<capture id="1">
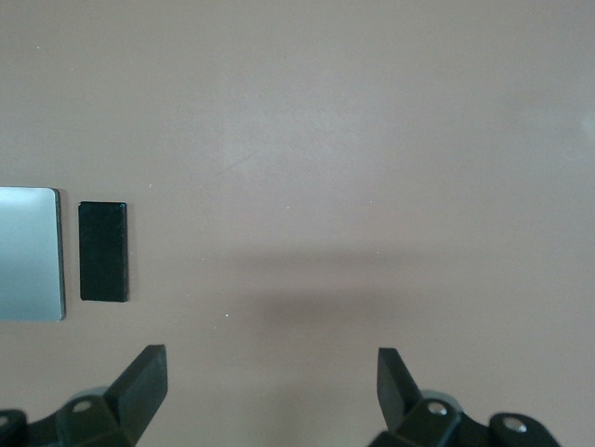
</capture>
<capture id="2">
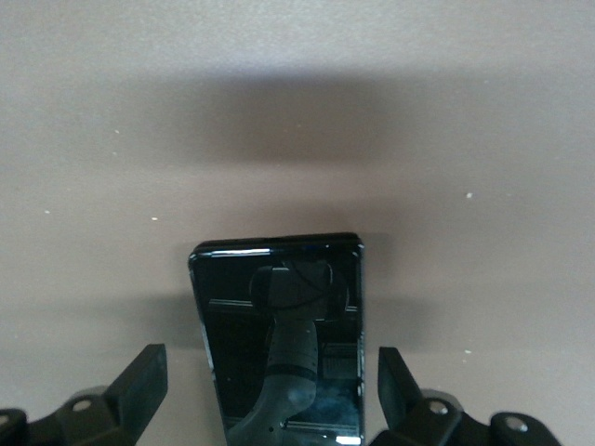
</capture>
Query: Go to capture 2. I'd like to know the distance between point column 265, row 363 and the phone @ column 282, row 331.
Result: 1.9 centimeters
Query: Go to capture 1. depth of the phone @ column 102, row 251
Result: 55.7 centimeters
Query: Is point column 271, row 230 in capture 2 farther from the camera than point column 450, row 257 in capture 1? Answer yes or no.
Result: no
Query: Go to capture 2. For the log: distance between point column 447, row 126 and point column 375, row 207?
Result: 4.0 centimeters
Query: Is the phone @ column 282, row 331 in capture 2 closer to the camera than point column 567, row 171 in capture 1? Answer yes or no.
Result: yes
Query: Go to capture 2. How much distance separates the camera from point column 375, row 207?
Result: 14.4 centimeters
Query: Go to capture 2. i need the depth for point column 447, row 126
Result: 13.1 centimeters
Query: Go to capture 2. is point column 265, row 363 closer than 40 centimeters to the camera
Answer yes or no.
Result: yes
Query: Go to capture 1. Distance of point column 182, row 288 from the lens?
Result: 56.9 centimeters
